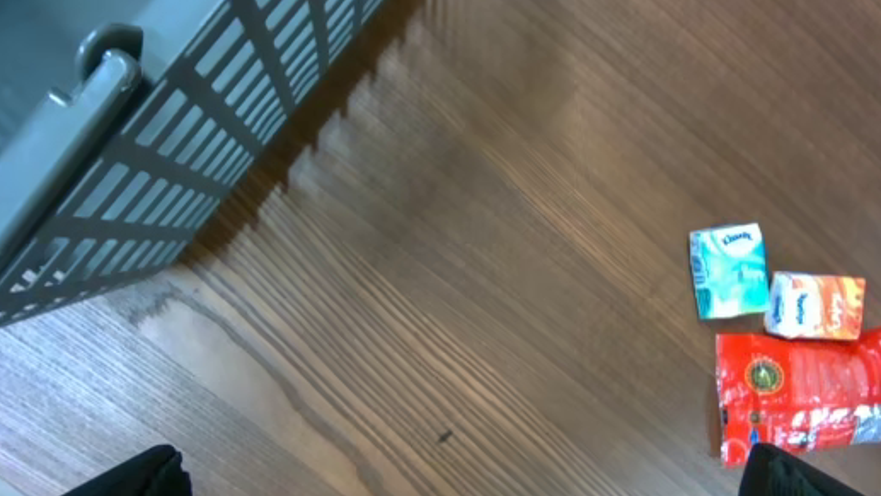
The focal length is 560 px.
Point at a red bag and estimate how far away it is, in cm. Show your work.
Location: (808, 391)
Edges: (809, 341), (818, 448)
Apparent size = sqrt((818 - 809)**2 + (448 - 341)**2) = 107 px
Real size ~ 9.0 cm
Depth = focal length * real size / apparent size = 560 * 9.0 / 107 = 47.1 cm
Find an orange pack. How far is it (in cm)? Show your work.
Location: (815, 302)
Edges: (770, 303), (861, 310)
Apparent size = sqrt((861 - 770)**2 + (310 - 303)**2) = 91 px
Real size ~ 7.8 cm
Depth = focal length * real size / apparent size = 560 * 7.8 / 91 = 48.0 cm
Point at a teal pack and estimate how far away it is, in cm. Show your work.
Location: (728, 246)
Edges: (724, 228), (734, 316)
Apparent size = sqrt((734 - 724)**2 + (316 - 228)**2) = 89 px
Real size ~ 7.1 cm
Depth = focal length * real size / apparent size = 560 * 7.1 / 89 = 44.7 cm
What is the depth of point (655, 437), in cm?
46.2
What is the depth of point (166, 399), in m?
0.414
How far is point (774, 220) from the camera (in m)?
0.473
